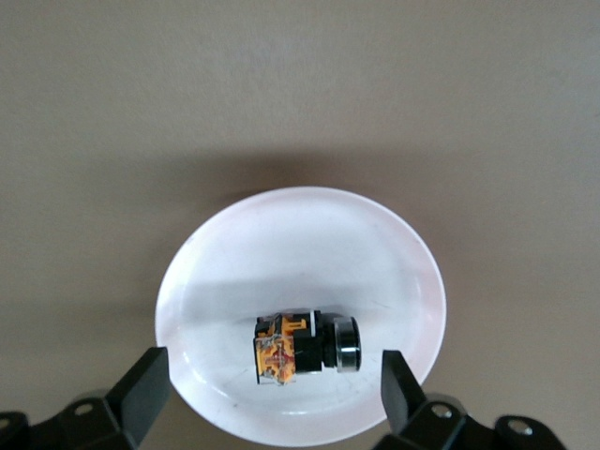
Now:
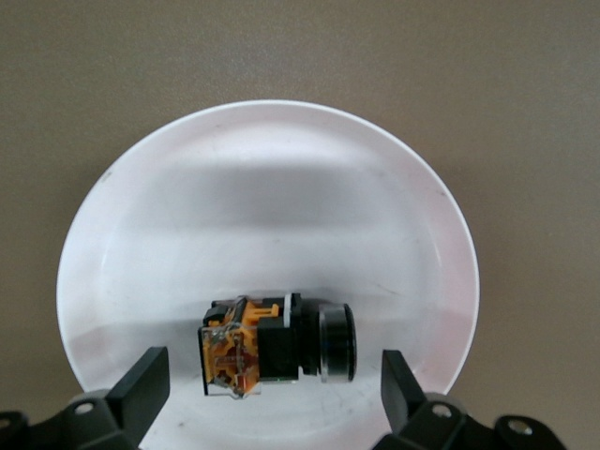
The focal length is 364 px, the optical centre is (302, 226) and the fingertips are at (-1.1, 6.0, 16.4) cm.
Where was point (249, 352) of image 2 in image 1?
[288, 353]
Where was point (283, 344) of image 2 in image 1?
[311, 348]
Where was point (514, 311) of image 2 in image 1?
[473, 316]
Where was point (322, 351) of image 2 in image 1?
[338, 351]
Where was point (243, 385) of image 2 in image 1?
[283, 376]
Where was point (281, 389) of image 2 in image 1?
[309, 378]
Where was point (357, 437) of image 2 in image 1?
[363, 411]
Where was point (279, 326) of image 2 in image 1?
[308, 336]
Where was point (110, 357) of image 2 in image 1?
[186, 358]
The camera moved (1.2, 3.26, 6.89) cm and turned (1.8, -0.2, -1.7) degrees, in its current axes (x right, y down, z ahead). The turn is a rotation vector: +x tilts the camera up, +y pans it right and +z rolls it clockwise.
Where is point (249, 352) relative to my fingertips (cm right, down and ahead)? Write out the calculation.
Same point in image 1: (288, 353)
Lens distortion: small
Corrected for the turn = (288, 353) rotated by (-1.8, 0.2, 1.7) degrees = (285, 365)
Parallax in x = 285 - 249 = 36 px
Pixels from centre = 285 - 302 = -17 px
Depth = (focal length · move right - pixels from centre · move ahead) / parallax = (364 · 1.2 - (-17) · 6.89) / 36 = (436.8 - (-117.13)) / 36 = 553.93 / 36 = 15.4 cm
Right of the camera = (x - centre x) · depth / focal length = (249 - 302) · 15.4 / 364 = -2.2 cm
Down from the camera = (y - centre y) · depth / focal length = (352 - 226) · 15.4 / 364 = 5.3 cm
Offset = (right, down, depth) - fingertips = (-2.2, 5.3, 15.4) - (-1.1, 6.0, 16.4) = (-1.1, -0.7, -1.0) cm
If I closed now, would that point be between the fingertips? yes
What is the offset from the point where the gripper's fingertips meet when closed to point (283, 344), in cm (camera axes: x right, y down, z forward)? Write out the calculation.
Same point in image 1: (311, 348)
Lens distortion: small
Corrected for the turn = (311, 348) rotated by (-1.8, 0.2, 1.7) degrees = (309, 361)
Parallax in x = 309 - 283 = 26 px
Pixels from centre = 309 - 302 = 7 px
Depth = (focal length · move right - pixels from centre · move ahead) / parallax = (364 · 1.2 - 7 · 6.89) / 26 = (436.8 - 48.23) / 26 = 388.57 / 26 = 14.9 cm
Right of the camera = (x - centre x) · depth / focal length = (283 - 302) · 14.9 / 364 = -0.8 cm
Down from the camera = (y - centre y) · depth / focal length = (344 - 226) · 14.9 / 364 = 4.8 cm
Offset = (right, down, depth) - fingertips = (-0.8, 4.8, 14.9) - (-1.1, 6.0, 16.4) = (0.3, -1.2, -1.5) cm
If I closed now, would that point be between the fingertips? maybe
